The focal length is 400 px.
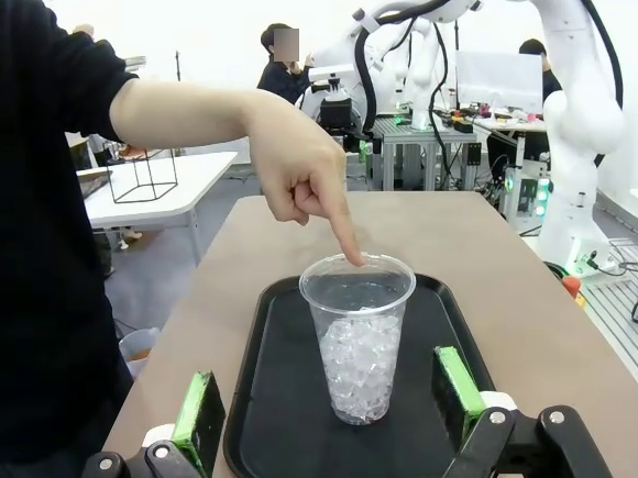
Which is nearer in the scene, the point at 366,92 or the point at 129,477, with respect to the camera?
the point at 129,477

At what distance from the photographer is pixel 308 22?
11.747 ft

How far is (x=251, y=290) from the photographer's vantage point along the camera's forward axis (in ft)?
1.907

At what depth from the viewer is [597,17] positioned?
528 mm

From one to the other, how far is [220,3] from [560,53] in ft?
12.271

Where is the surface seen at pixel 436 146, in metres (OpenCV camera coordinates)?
(0.729, -0.584, 2.362)

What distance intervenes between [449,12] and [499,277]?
0.488 meters

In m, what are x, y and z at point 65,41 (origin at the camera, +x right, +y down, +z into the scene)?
(-0.310, -0.248, 0.374)

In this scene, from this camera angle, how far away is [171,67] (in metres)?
3.678

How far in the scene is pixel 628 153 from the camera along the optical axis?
2.679 m

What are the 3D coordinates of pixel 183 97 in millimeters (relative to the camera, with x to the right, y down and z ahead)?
(-142, -150, 381)

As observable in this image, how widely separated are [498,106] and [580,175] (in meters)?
1.912

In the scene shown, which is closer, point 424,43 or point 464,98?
point 424,43

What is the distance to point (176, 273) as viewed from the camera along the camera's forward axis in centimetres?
241.2

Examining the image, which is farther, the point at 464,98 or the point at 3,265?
the point at 464,98

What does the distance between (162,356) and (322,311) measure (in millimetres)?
267

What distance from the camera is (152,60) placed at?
362.3 centimetres

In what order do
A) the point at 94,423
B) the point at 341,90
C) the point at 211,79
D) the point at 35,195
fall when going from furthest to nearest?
the point at 211,79 > the point at 341,90 > the point at 94,423 > the point at 35,195

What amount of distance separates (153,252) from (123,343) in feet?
4.447

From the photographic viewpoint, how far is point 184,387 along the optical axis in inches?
15.88

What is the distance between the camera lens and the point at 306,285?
31.3 cm

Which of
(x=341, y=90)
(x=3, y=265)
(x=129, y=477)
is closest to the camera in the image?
(x=129, y=477)

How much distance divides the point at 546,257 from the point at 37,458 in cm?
101.8
